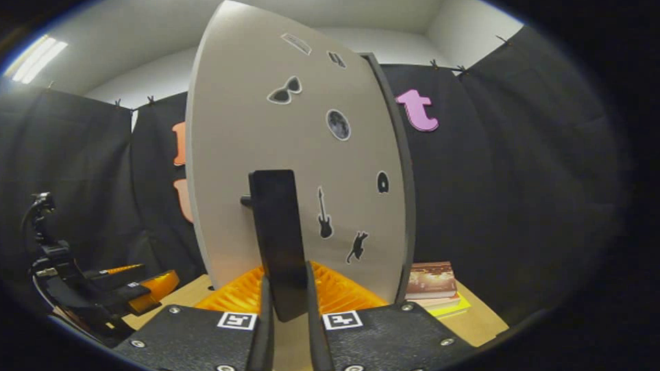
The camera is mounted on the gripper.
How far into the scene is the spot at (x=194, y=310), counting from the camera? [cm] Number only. 6.4
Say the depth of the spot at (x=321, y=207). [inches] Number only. 6.8
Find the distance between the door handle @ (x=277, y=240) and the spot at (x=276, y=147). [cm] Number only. 7.7
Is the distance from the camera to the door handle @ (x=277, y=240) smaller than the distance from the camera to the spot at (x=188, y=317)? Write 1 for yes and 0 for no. 0
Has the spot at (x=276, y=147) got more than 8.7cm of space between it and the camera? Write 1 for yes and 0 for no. 1
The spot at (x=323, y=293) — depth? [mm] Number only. 108
